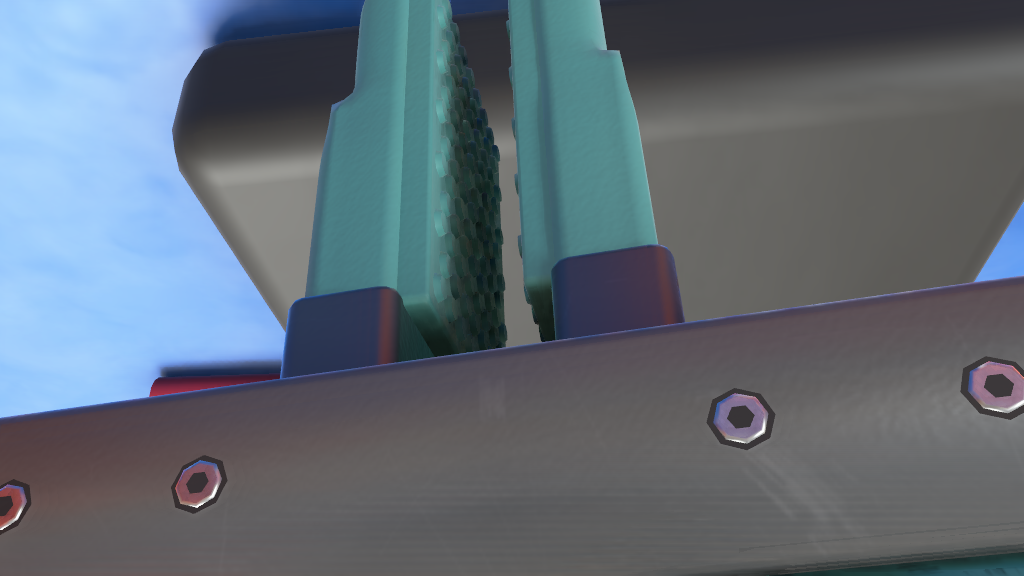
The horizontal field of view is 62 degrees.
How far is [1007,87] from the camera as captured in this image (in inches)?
7.41

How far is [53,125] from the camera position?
247mm

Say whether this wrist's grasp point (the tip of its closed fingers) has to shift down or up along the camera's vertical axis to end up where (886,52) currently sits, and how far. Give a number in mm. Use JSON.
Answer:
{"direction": "up", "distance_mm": 19}

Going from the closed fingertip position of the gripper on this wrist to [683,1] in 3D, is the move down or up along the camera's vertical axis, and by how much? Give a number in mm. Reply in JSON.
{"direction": "up", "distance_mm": 35}

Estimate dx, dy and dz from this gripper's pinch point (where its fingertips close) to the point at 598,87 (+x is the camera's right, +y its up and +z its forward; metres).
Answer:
(0.011, -0.011, -0.034)

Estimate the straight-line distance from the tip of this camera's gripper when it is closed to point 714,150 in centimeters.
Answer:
8.7

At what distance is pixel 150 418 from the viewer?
2.92 inches

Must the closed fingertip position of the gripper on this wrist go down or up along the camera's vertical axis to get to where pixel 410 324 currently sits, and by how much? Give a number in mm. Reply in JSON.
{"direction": "down", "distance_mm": 37}

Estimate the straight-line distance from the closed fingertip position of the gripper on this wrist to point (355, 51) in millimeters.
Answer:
89

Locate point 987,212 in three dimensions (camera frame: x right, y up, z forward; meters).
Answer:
(0.124, 0.020, 0.224)

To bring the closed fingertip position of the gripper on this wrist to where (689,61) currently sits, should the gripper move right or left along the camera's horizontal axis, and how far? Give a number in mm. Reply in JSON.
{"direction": "right", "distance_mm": 41}

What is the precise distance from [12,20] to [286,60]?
74 millimetres

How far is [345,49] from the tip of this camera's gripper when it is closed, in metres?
0.091

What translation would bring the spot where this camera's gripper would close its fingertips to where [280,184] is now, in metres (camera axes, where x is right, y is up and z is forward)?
(-0.054, -0.008, 0.077)

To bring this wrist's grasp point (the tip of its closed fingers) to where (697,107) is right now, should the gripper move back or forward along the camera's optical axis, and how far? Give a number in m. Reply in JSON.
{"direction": "forward", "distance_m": 0.064}

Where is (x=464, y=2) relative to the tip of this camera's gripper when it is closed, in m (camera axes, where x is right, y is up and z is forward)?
(-0.010, 0.039, 0.090)

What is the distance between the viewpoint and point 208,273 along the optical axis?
0.312 m

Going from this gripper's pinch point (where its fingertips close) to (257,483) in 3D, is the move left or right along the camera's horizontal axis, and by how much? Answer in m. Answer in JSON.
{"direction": "left", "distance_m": 0.019}

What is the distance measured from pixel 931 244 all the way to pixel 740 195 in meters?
0.062

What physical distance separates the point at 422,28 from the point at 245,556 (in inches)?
2.64
